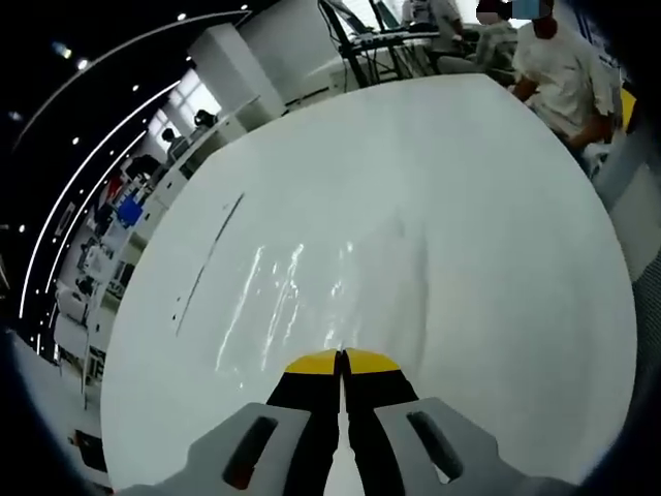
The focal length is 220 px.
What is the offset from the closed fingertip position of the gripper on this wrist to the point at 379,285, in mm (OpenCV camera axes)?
(41, -18, 68)

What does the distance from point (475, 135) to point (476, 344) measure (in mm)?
264

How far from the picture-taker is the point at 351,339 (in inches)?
7.00

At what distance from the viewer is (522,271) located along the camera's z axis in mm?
133

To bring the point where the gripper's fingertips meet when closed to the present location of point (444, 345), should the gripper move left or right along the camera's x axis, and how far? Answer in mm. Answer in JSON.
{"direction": "right", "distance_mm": 84}

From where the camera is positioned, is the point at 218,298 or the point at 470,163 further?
the point at 218,298

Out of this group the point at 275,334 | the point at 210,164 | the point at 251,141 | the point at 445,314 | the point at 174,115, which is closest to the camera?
the point at 445,314

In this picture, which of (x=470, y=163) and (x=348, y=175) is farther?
(x=348, y=175)

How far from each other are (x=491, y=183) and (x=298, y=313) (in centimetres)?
24.8

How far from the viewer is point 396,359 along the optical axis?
15.2cm

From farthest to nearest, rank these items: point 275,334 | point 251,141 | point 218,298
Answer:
point 251,141 → point 218,298 → point 275,334

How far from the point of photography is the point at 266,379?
0.189 meters

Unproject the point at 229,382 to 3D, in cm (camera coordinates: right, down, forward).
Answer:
(-12.9, 16.1, 20.5)

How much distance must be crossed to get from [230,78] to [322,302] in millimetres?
4912

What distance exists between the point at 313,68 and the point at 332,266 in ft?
15.916

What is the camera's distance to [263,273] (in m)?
0.272

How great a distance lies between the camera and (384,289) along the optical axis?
188 millimetres

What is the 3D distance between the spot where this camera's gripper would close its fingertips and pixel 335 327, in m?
0.070

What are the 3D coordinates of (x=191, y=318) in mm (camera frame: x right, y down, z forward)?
(-252, 121, 306)

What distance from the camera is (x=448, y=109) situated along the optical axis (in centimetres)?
28.7

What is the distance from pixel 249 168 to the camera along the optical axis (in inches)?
20.33

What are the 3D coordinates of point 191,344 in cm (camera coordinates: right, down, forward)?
(-23.5, 15.5, 27.3)

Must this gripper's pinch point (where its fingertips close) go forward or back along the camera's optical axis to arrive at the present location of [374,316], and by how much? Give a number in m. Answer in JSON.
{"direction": "forward", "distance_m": 0.055}

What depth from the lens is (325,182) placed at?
0.314 meters

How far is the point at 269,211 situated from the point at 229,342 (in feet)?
0.695

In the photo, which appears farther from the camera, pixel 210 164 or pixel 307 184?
pixel 210 164
